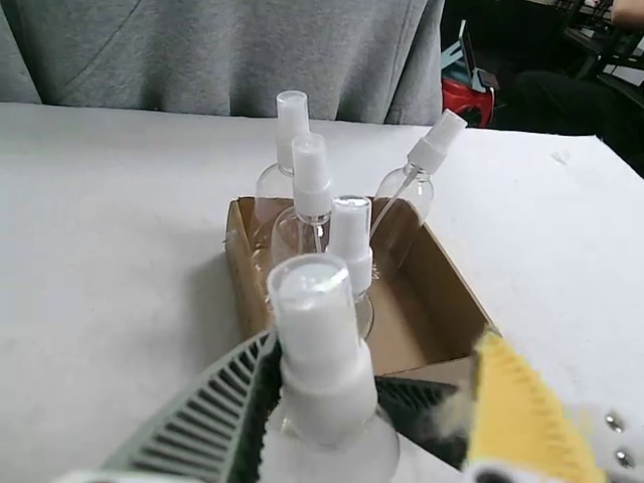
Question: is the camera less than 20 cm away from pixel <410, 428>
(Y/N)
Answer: Y.

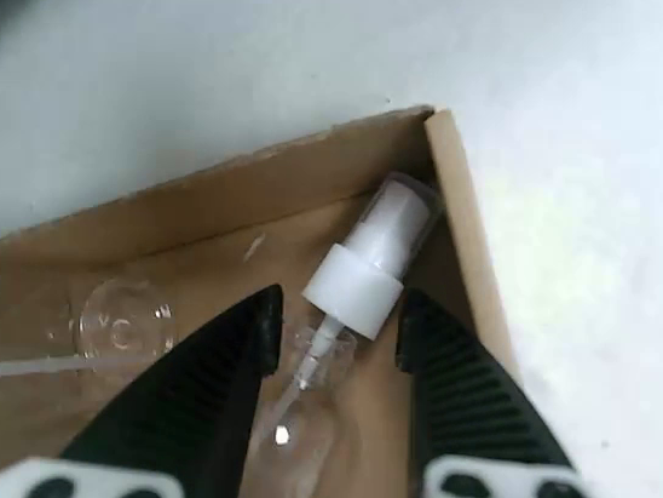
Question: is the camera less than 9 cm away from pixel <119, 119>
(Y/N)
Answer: N.

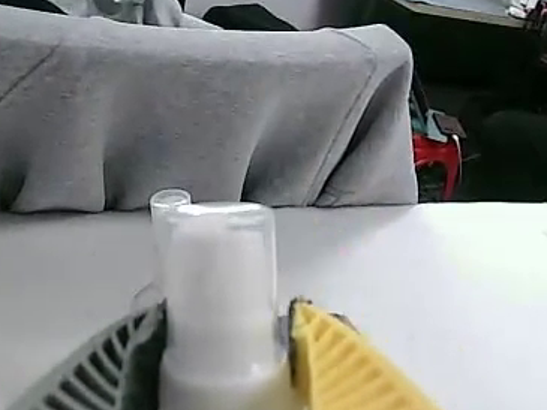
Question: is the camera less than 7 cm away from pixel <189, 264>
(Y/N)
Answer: N.

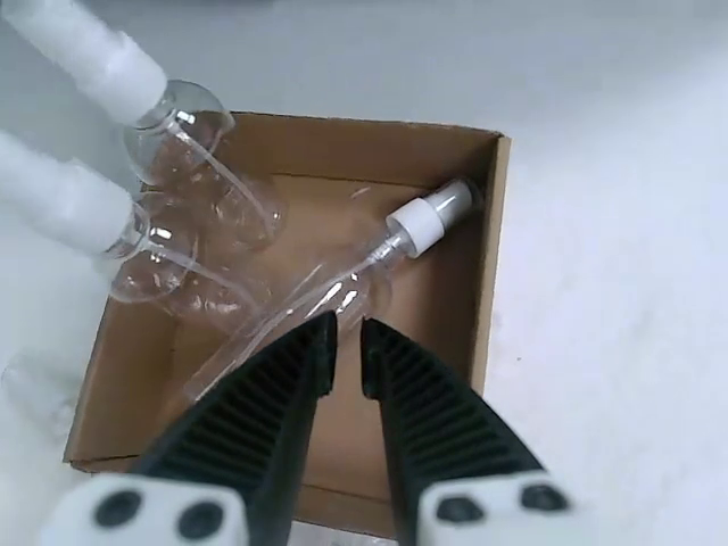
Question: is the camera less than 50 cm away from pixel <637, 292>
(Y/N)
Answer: Y.

